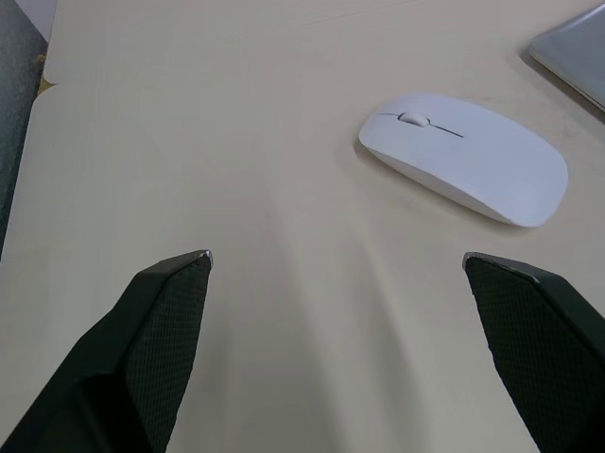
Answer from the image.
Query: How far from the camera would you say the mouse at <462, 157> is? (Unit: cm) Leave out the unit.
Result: 19.7
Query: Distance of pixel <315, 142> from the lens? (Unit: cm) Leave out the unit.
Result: 23.8
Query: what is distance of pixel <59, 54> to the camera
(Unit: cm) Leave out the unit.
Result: 35.2
